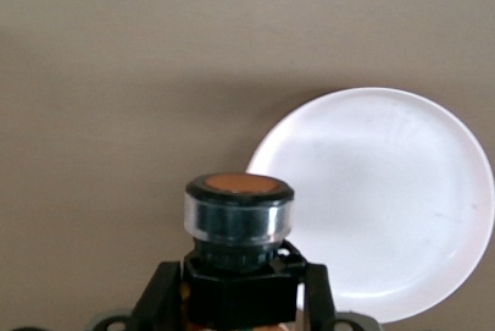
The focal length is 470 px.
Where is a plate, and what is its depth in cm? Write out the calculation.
Location: (388, 172)
Opposite edges: (321, 97), (451, 292)
Size in the image = sqrt((451 - 321)**2 + (292 - 97)**2) = 234 px
Actual size ~ 18.0 cm
Distance from the camera = focal length * actual size / size in the image = 470 * 18.0 / 234 = 36.2 cm
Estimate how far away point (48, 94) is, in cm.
35.6
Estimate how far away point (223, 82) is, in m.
0.350
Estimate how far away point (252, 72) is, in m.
0.347
